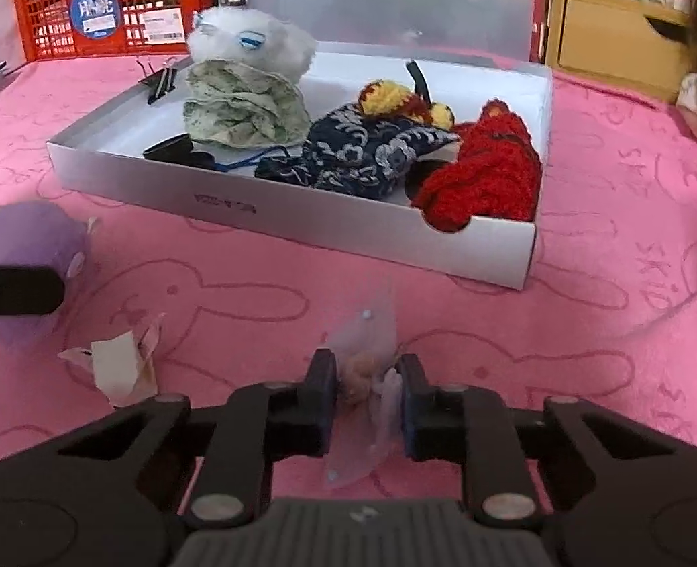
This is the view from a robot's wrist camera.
Looking at this photo, what's the depth of the packet located at [367, 352] in inches? -> 5.9
Does the point at [588, 180] or the point at [524, 295] sit farther from the camera? -> point at [588, 180]
I need the actual distance from the point at [455, 434] to the packet located at [367, 352], not the on-screen one. [inches] -> 2.4
Compare the point at [634, 3] with the point at [455, 434]: which one is closer to the camera? -> point at [455, 434]
In the actual world, the point at [524, 295] is how far from the point at [658, 301] in inches? -> 2.7
Say the depth of the point at [41, 5]. [inches] -> 21.7
Find the distance between the point at [676, 274] and the camera. [inches] -> 8.5
What is the depth value of the point at [658, 301] in inches? -> 8.0
